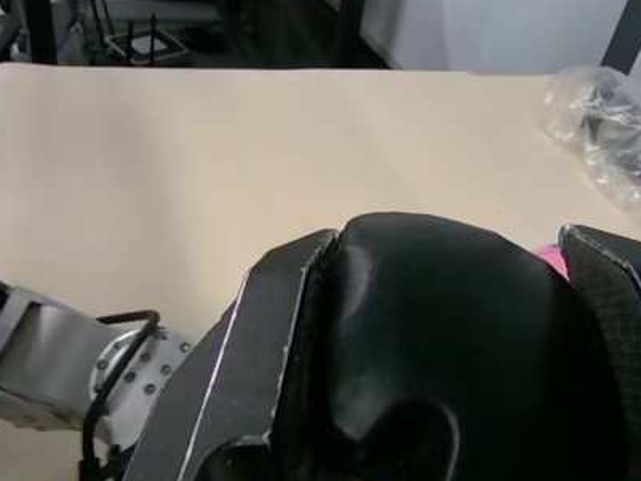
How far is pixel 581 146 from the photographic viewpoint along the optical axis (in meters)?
0.74

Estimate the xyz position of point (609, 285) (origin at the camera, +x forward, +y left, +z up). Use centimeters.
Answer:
(7.6, -3.6, -0.6)

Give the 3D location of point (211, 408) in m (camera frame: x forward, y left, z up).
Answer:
(0.063, 0.010, -0.016)

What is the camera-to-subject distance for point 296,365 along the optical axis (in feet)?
0.23

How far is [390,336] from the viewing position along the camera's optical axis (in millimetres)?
72

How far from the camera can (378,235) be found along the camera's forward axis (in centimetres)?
8.7

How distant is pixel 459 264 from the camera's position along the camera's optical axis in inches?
3.20

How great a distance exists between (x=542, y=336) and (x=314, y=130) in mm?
658

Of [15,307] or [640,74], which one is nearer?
[15,307]

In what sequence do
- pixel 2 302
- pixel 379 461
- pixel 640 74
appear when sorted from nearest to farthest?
pixel 379 461
pixel 2 302
pixel 640 74

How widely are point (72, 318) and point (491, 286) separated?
0.983 feet

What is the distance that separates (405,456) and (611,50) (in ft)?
3.72

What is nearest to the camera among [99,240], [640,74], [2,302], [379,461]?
[379,461]

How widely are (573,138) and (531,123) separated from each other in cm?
6.9

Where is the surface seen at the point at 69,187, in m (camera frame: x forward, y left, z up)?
(0.584, 0.221, 0.048)

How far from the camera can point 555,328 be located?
7.6 centimetres

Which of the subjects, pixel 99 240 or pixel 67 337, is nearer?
pixel 67 337

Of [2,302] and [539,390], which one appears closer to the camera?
[539,390]

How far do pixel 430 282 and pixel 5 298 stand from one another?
0.992 feet

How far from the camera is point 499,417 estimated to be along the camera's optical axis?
2.65 inches

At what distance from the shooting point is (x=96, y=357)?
33.5 centimetres

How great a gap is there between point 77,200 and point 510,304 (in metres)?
0.55

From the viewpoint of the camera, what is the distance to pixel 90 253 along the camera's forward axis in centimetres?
52.5
